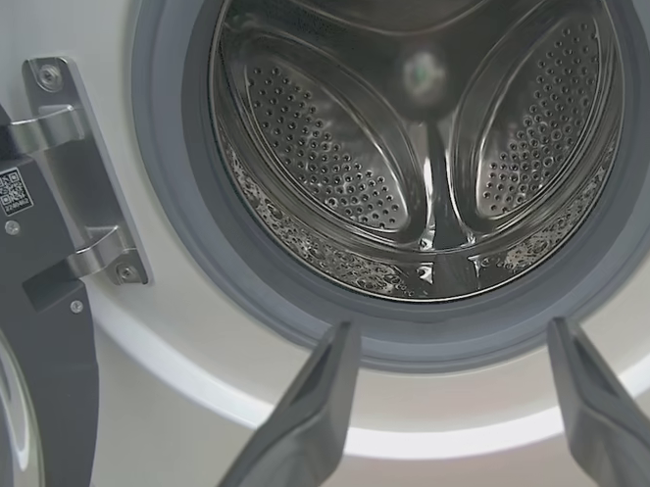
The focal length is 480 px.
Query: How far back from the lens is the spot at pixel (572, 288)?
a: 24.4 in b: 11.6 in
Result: b
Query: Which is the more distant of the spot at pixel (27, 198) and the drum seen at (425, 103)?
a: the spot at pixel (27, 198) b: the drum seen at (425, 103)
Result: b
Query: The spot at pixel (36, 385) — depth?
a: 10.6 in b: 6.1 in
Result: a
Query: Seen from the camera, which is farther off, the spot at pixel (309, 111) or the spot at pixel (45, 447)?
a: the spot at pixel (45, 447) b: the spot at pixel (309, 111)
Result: b
